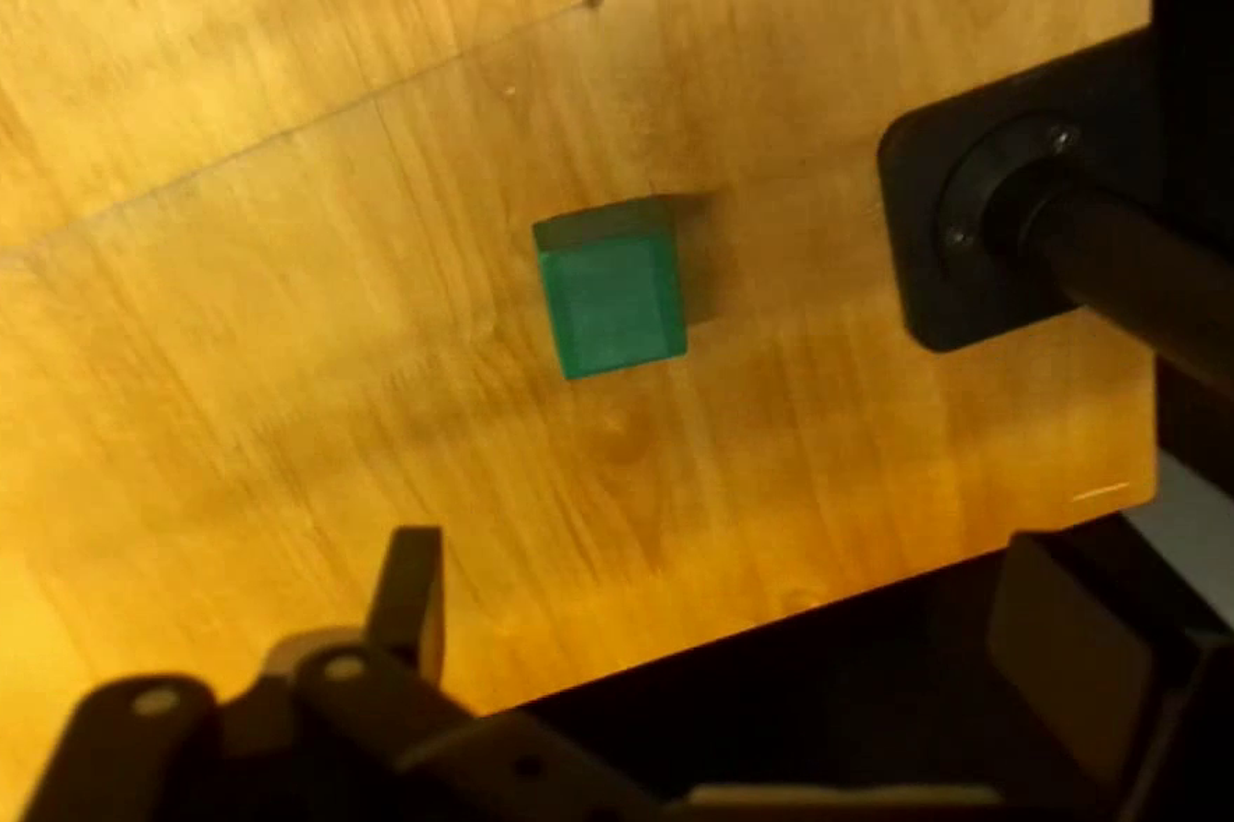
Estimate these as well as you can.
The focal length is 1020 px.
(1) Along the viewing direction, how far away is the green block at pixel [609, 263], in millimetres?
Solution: 281
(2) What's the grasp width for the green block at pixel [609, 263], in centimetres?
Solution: 3.7
